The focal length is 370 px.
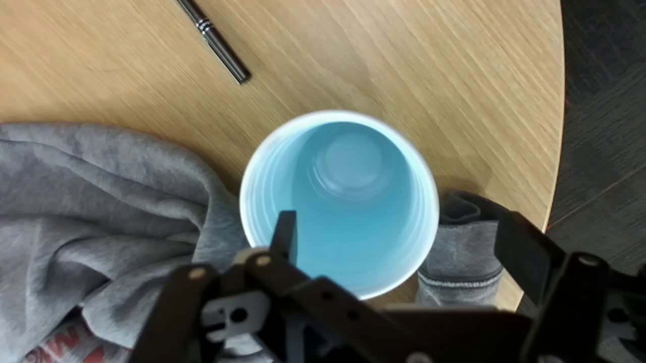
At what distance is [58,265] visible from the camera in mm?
262

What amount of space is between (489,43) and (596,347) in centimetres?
23.1

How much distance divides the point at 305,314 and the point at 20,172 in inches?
13.65

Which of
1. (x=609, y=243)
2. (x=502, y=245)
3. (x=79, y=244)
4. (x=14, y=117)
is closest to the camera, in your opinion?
(x=502, y=245)

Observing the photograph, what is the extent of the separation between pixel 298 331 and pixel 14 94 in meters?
0.359

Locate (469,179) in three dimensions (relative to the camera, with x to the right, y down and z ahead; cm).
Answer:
(10.9, -0.2, 28.4)

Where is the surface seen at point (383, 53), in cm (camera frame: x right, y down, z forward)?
(4.1, -9.3, 26.6)

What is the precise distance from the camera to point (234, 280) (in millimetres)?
113

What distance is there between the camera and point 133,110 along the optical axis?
0.306 m

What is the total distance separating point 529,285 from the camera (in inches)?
5.37

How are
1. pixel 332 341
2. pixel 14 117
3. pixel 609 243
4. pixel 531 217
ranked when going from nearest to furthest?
1. pixel 332 341
2. pixel 531 217
3. pixel 14 117
4. pixel 609 243

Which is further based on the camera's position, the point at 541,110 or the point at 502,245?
the point at 541,110

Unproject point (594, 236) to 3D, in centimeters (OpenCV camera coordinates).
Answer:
(73.6, 14.8, 101.8)

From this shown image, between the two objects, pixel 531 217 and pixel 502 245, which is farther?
pixel 531 217

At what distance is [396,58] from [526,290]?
184mm

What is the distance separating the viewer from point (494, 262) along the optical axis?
0.266m

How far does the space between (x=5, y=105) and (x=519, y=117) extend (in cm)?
42.0

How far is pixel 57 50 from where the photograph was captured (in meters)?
0.300

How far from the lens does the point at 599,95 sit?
3.006ft

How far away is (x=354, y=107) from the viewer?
28.0 centimetres

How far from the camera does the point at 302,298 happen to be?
9.0cm

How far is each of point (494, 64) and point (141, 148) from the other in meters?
0.259

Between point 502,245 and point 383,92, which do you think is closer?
point 502,245
